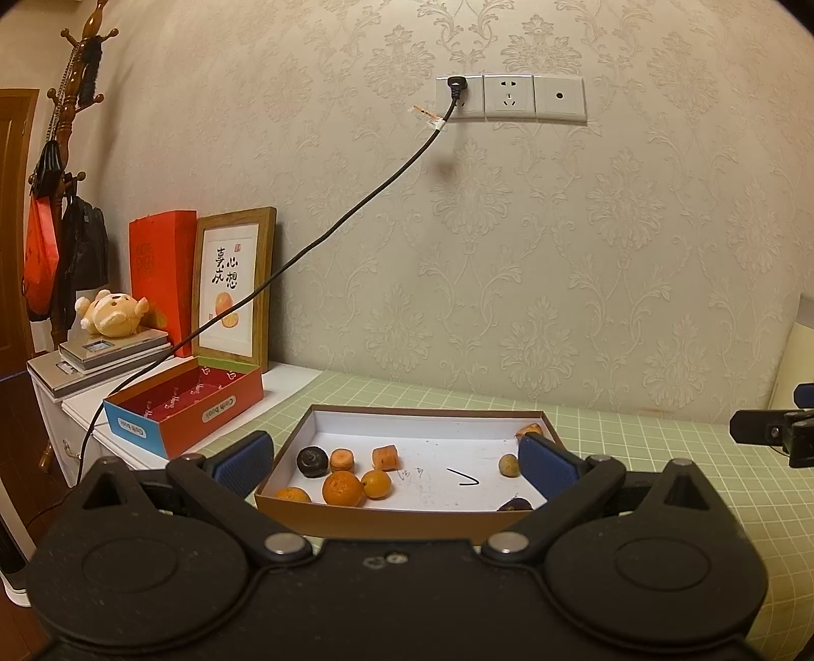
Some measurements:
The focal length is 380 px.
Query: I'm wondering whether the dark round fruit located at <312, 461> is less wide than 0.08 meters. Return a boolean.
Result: true
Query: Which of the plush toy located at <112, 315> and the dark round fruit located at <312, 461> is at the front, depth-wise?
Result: dark round fruit
